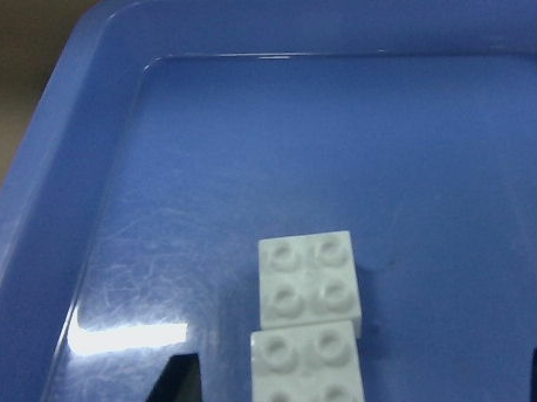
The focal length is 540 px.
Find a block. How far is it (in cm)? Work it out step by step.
Pixel: (309, 396)
Endpoints: (252, 393), (360, 381)
Size in the image = √((360 − 252)² + (393 − 381)²) = 109 px
Actual size ≈ 3.2 cm
Depth = focal length × actual size / size in the image = 540 × 3.2 / 109 = 15.9 cm
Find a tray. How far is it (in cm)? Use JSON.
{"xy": [493, 127], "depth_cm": 24.6}
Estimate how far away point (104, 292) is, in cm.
20.2
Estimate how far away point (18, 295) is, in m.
0.179
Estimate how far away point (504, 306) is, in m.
0.194
